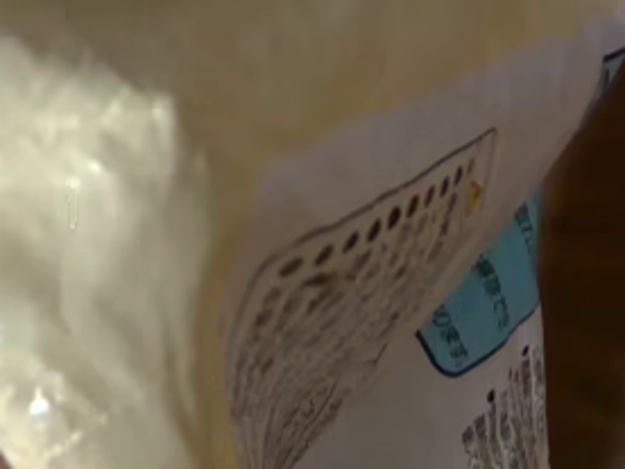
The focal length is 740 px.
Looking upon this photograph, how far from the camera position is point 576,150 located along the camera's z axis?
0.218m

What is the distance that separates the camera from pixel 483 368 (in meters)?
0.160

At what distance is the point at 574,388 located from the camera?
0.715 feet

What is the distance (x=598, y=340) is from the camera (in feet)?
0.707

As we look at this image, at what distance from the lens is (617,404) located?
21.4cm
